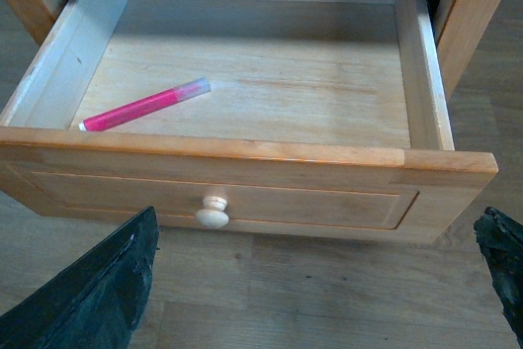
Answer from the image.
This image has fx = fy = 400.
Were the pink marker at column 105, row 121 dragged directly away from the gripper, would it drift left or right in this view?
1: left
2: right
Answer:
1
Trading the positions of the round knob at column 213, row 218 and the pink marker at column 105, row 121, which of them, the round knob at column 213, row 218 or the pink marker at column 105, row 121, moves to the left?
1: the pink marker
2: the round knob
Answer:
2
